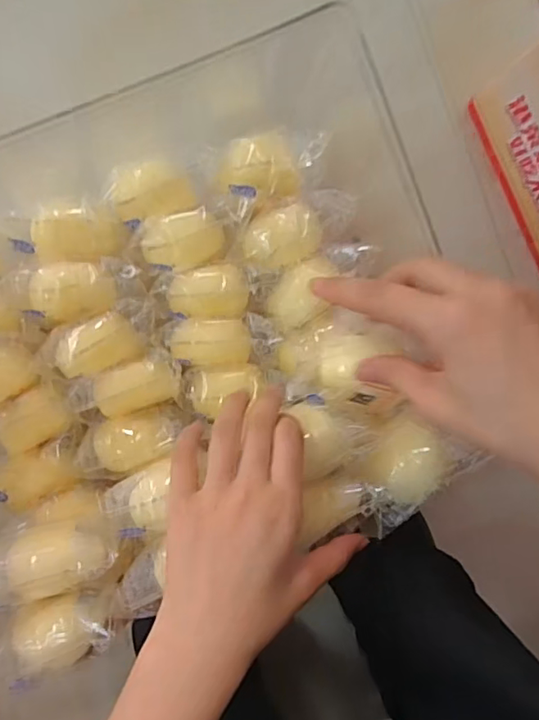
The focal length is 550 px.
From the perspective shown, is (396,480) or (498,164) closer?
(396,480)

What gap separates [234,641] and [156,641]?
3.8cm

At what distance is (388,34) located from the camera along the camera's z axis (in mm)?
472

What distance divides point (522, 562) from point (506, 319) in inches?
12.19

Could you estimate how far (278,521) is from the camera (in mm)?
273

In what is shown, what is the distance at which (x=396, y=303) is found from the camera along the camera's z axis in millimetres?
265

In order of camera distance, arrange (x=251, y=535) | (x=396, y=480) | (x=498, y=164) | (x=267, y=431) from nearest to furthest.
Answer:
(x=251, y=535), (x=267, y=431), (x=396, y=480), (x=498, y=164)

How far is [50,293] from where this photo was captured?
354mm

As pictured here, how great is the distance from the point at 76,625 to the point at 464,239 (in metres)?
0.43

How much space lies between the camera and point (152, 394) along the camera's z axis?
0.36 metres

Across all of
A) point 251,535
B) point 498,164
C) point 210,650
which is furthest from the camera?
point 498,164

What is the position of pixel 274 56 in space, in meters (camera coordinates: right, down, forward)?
(0.002, -0.201, 0.395)

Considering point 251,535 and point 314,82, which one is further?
point 314,82

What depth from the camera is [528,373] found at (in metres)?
0.24

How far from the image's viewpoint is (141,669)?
0.24 meters

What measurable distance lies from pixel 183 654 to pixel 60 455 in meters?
0.18

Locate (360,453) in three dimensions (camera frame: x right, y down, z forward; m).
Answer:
(0.053, 0.055, 0.321)

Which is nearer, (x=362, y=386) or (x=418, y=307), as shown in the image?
(x=418, y=307)

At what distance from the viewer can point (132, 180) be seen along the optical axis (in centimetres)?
36.6

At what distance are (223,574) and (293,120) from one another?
1.030 ft

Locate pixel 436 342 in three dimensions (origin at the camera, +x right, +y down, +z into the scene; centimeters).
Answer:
(7.5, -0.7, 25.4)

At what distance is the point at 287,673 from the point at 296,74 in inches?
18.90

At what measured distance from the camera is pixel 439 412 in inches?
10.64
